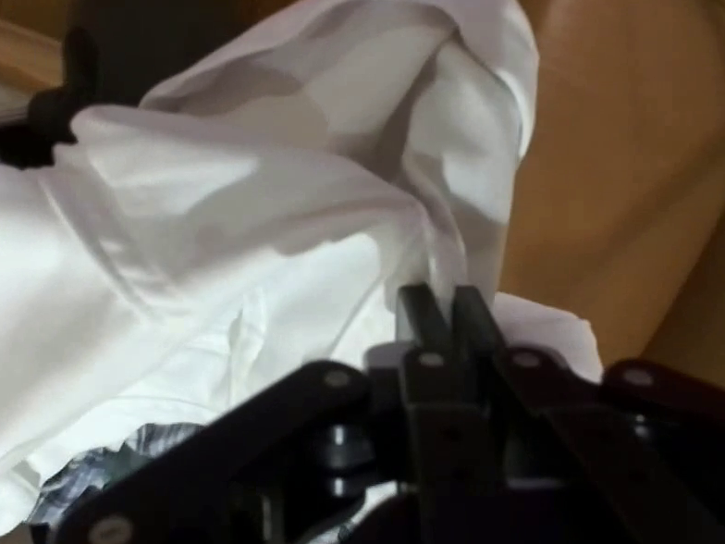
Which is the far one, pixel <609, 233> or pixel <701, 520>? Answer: Pixel <609, 233> is the farther one.
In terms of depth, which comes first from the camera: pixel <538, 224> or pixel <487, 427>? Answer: Pretty sure it's pixel <487, 427>.
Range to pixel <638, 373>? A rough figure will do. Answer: About 0.13 m.
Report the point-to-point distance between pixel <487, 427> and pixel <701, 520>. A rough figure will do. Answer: Best guess: 0.03 m.
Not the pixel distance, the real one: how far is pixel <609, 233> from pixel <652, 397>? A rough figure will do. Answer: That's roughly 0.90 m.
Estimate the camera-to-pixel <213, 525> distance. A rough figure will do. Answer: I'd estimate 0.09 m.
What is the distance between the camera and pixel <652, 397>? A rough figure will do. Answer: 0.12 m from the camera.
